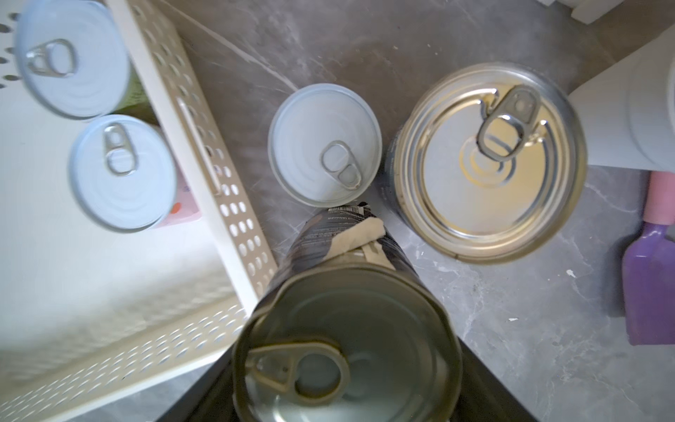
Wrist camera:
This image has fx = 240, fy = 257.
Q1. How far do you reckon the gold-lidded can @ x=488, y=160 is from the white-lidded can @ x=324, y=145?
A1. Best guess: 3.7in.

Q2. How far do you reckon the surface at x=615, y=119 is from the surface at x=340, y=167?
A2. Best guess: 7.2in.

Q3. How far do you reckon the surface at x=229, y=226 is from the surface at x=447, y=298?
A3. Best guess: 7.9in.

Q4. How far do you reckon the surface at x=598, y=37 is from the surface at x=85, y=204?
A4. Best guess: 16.4in.

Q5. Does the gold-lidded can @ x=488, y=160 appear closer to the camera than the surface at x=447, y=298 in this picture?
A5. Yes.

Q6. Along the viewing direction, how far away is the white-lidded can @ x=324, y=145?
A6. Somewhere near 6.1in.

